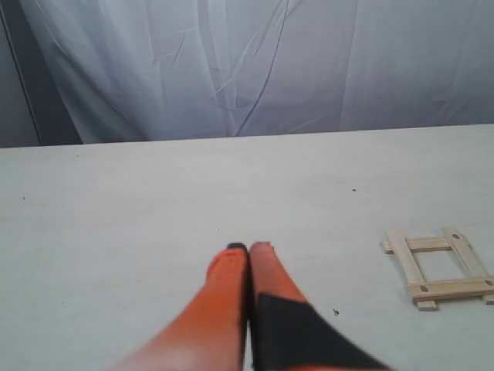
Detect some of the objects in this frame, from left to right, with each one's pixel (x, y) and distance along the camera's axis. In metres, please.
- white plastic sheet: [123, 69], 0.791 m
- wooden frame: [480, 284], 0.414 m

